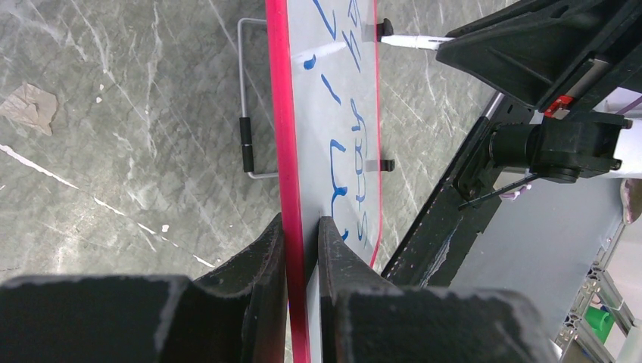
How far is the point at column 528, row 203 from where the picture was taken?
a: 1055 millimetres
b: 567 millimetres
b: 567 millimetres
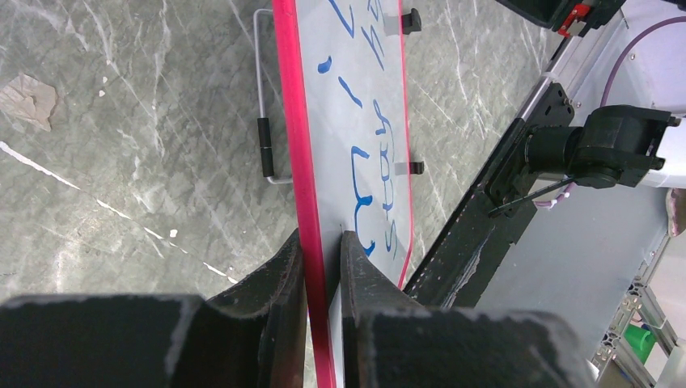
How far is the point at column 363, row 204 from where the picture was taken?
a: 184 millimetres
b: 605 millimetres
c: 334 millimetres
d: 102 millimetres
a: 184 millimetres
